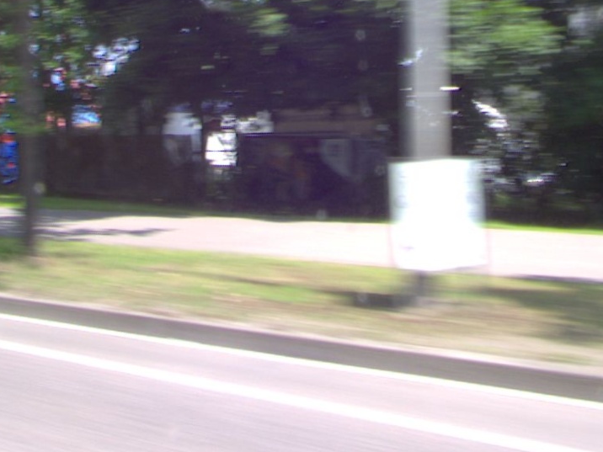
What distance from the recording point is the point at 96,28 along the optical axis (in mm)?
19868

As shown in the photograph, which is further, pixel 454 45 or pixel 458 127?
pixel 458 127

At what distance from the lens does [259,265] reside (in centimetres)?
883

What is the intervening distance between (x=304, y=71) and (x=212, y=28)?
1.80 metres

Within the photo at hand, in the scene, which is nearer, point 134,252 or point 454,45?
point 134,252

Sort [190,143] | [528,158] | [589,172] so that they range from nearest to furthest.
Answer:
[589,172] < [528,158] < [190,143]

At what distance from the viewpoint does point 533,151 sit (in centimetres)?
1606

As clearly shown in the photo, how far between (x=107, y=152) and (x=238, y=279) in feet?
58.9

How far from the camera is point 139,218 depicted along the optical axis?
13.4m

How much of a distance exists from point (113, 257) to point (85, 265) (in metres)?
0.64

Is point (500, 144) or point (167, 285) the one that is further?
point (500, 144)

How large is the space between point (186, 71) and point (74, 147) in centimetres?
1263

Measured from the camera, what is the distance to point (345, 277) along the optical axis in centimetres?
822

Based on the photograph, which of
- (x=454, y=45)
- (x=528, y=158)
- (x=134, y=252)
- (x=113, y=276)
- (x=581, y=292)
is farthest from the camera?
(x=528, y=158)

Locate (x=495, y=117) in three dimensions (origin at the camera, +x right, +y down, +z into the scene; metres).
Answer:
(4.19, -2.27, 17.75)

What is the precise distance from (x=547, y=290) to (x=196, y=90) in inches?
358

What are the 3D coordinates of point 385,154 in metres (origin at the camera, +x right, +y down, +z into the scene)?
(2.23, -1.86, 22.05)

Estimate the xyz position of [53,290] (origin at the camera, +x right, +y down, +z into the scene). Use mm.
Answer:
(-2219, 546, 7461)

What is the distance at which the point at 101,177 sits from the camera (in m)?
25.4

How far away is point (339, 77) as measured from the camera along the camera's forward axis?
43.4 feet

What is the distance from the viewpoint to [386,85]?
12.7 meters

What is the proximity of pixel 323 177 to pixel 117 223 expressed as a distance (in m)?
9.20

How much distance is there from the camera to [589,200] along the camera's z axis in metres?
17.5
